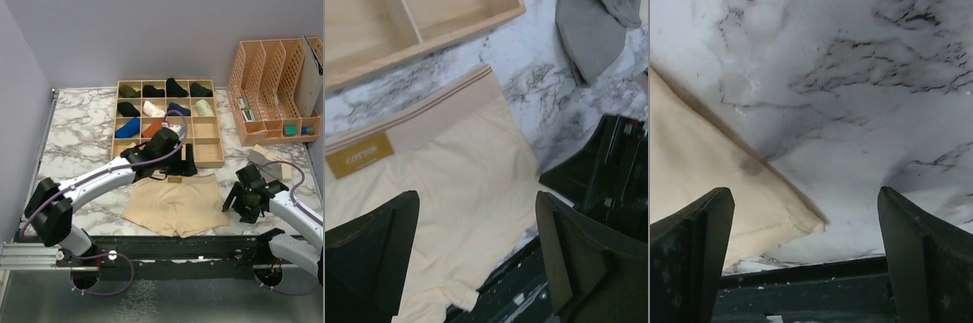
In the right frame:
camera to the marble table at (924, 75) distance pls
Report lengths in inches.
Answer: 4.4in, roughly.
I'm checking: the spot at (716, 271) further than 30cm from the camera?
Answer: No.
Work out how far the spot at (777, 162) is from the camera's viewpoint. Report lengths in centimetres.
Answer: Approximately 15.4cm.
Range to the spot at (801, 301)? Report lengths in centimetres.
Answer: Close to 25.3cm.
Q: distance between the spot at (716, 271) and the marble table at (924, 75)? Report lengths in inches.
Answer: 4.2in or so.
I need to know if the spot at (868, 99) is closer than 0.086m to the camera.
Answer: No.
